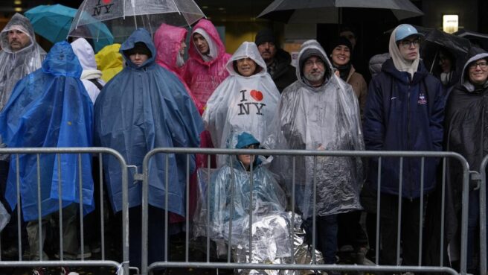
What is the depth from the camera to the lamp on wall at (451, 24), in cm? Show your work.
Edges: (450, 14), (450, 33)
True size across the line of sight ≈ 28.3 cm
Apparent size = 33 − 14 = 19 px
Focal length ≈ 1450 px
Distance from the camera = focal length × true size / apparent size = 1450 × 28.3 / 19 = 2159.7 cm
